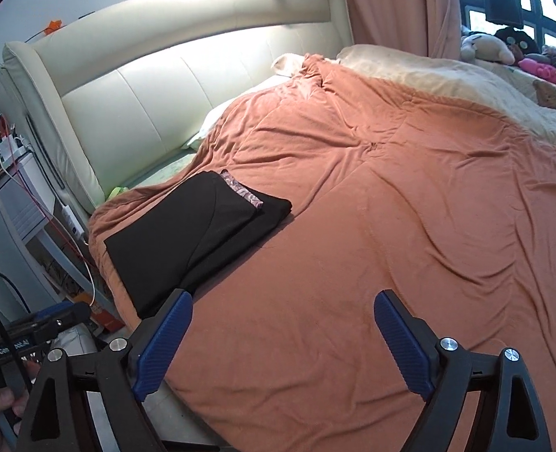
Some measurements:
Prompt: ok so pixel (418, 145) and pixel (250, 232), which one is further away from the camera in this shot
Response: pixel (418, 145)

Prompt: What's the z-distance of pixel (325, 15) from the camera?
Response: 124.8 cm

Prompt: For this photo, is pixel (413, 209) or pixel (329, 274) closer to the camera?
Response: pixel (329, 274)

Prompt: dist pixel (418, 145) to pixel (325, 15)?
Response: 124.4 cm

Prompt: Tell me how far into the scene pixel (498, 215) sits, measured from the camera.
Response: 40.7 cm

